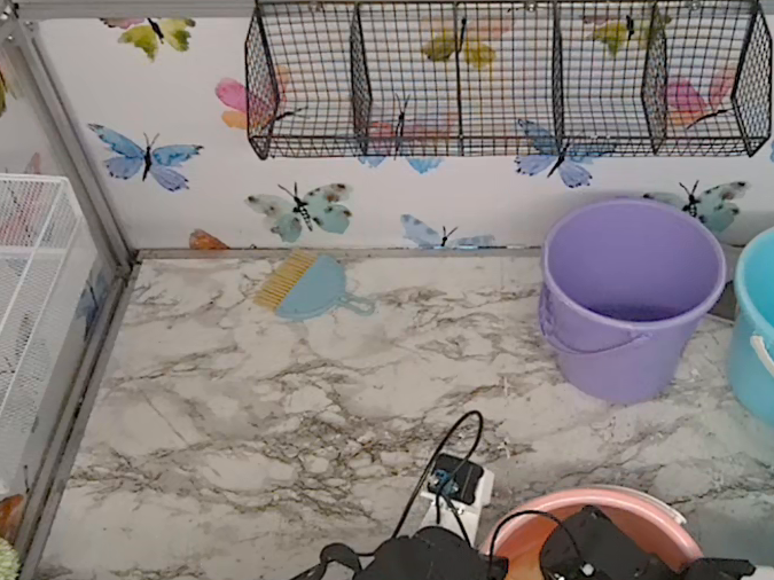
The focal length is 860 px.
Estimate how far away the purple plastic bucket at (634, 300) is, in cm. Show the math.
Physical span ≈ 25.7 cm
Endpoints: (627, 404), (640, 197)
Span in pixels = √((640 − 627)² + (404 − 197)²) = 207 px
Distance from the camera = focal length × physical span / span in pixels = 860 × 25.7 / 207 = 106.8 cm
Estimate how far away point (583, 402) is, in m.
1.072
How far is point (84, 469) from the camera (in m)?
1.011
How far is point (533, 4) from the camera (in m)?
0.944
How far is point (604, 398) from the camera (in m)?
1.074
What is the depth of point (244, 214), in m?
1.220
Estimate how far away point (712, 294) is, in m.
0.957
